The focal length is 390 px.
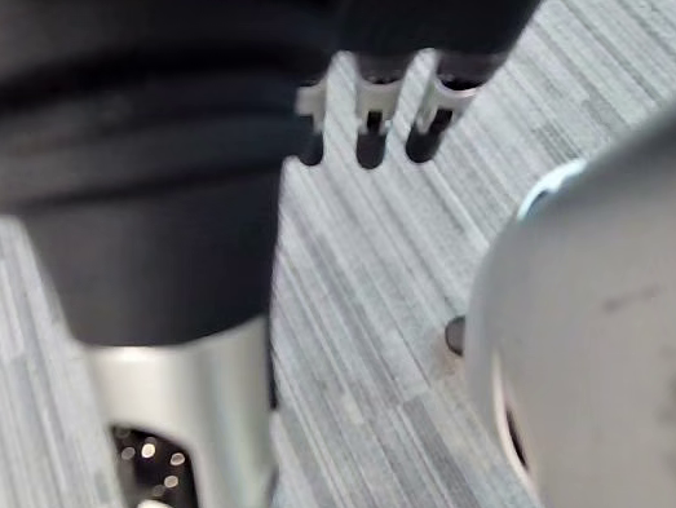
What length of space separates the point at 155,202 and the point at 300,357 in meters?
0.63

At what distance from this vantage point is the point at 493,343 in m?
0.17

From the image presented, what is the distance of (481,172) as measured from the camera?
59.9 centimetres

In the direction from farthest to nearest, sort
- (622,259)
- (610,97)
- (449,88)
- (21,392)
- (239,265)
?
(21,392)
(610,97)
(449,88)
(622,259)
(239,265)

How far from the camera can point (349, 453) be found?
23.60 inches

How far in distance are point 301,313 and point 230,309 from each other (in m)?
0.60

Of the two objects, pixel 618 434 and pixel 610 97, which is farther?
pixel 610 97

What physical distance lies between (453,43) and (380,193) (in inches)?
22.88

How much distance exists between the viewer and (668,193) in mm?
81

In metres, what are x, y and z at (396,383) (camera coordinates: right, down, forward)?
(0.086, 0.194, 0.594)

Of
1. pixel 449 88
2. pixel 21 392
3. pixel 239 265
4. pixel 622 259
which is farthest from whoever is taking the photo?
pixel 21 392

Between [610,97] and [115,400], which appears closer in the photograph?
[115,400]

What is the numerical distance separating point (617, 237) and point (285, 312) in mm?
611

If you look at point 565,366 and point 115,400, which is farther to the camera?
point 565,366

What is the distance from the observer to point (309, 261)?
2.196 ft

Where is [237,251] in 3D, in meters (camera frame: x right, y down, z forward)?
(-0.016, 0.000, 0.062)

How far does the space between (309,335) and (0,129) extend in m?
0.61

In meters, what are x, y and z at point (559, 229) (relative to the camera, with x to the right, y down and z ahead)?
(0.057, -0.006, 0.106)

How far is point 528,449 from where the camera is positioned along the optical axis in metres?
0.12

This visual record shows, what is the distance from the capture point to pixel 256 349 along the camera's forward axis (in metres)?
0.06

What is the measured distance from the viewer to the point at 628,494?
0.08 meters

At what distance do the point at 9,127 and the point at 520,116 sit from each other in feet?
2.13

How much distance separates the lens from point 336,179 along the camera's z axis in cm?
67.6
